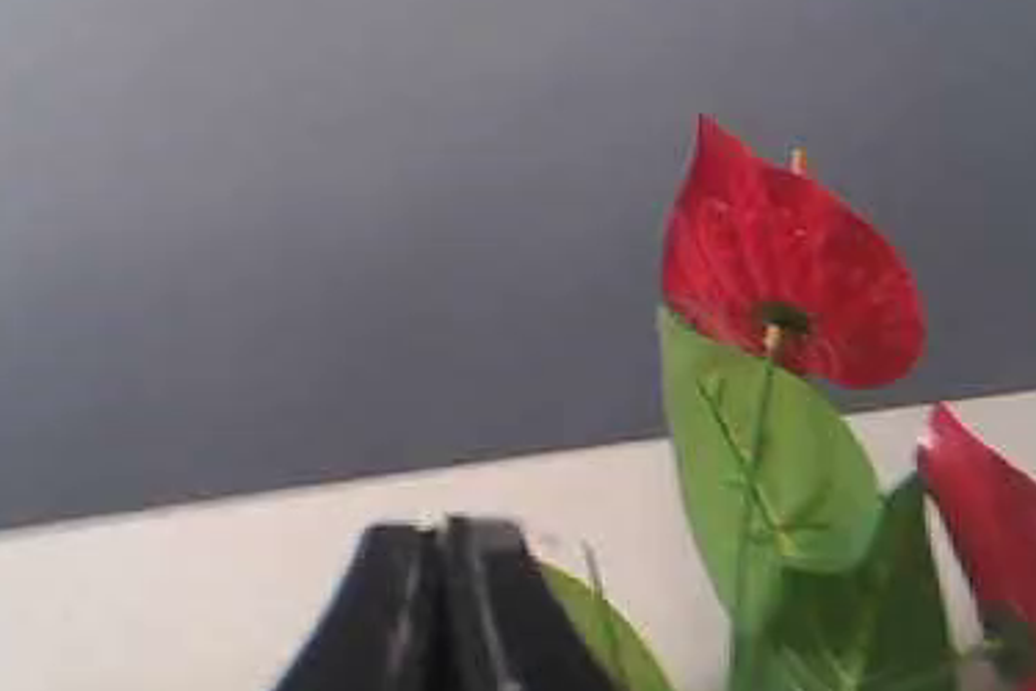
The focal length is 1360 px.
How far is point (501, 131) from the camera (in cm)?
91.7
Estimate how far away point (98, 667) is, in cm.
57.3
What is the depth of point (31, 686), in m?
0.57
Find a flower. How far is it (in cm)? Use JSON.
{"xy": [763, 255], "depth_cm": 48.3}
